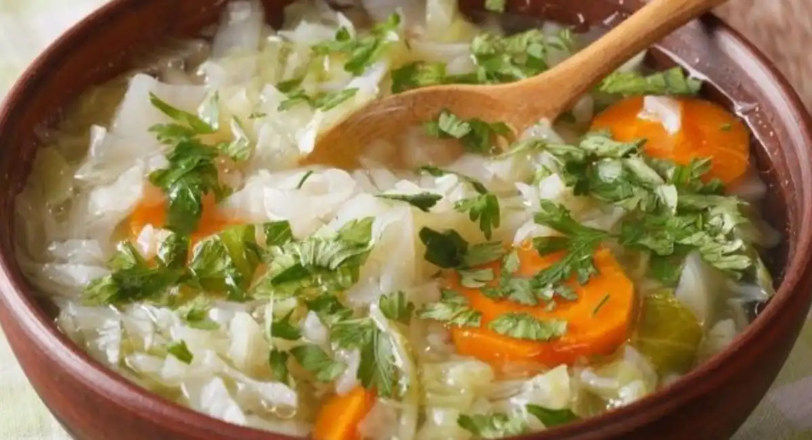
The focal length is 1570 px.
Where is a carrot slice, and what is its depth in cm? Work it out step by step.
Location: (580, 315)
Edge pixels: (452, 333), (633, 302)
Apparent size = √((633 − 452)² + (333 − 302)²) = 184 px
Physical size ≈ 3.4 cm
Distance = focal length × physical size / apparent size = 1570 × 3.4 / 184 = 29.0 cm
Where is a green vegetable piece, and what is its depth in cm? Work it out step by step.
Location: (650, 84)
Edge pixels: (600, 84), (702, 84)
Apparent size = 702 − 600 = 102 px
Physical size ≈ 2.3 cm
Distance = focal length × physical size / apparent size = 1570 × 2.3 / 102 = 35.4 cm
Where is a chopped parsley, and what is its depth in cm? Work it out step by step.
Location: (317, 261)
Edge pixels: (252, 289), (370, 239)
Apparent size = √((370 − 252)² + (289 − 239)²) = 128 px
Physical size ≈ 2.5 cm
Distance = focal length × physical size / apparent size = 1570 × 2.5 / 128 = 30.7 cm
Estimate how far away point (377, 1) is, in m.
0.381
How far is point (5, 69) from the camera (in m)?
0.424
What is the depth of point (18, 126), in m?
0.316
